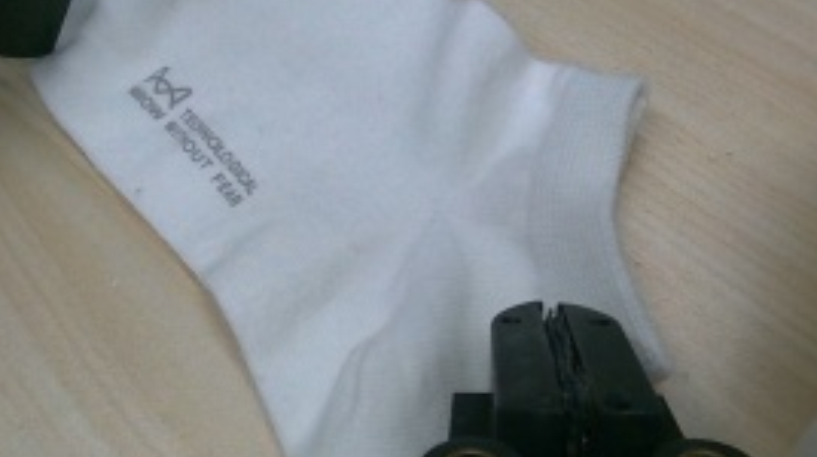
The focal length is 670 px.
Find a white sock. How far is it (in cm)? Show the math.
Position in the image: (367, 162)
Edge pixels: (207, 286), (541, 61)
Apparent size = √((541 - 207)² + (286 - 61)²) = 403 px
Actual size ≈ 8.1 cm
Distance = focal length · actual size / apparent size = 670 · 8.1 / 403 = 13.5 cm
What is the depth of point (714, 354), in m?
0.115
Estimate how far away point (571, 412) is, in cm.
7.6
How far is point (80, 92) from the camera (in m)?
0.149
